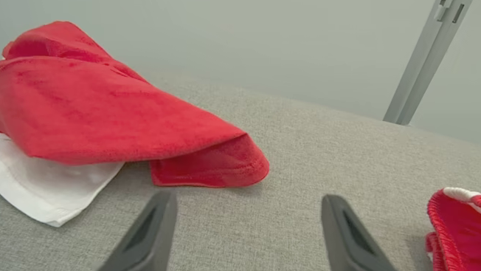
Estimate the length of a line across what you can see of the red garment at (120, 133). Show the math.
Real size: about 16.2 cm
Edge pixels: (3, 60), (203, 185)
Size in pixels = sqrt((203 - 3)^2 + (185 - 60)^2) = 236 px
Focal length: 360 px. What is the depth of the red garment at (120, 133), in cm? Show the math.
Distance from the camera = focal length * real size / size in pixels = 360 * 16.2 / 236 = 24.7 cm
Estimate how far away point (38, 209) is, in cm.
23.2
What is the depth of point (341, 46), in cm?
69.9
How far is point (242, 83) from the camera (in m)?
0.764
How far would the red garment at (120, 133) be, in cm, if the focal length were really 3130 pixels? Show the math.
Distance from the camera = focal length * real size / size in pixels = 3130 * 16.2 / 236 = 214.9 cm
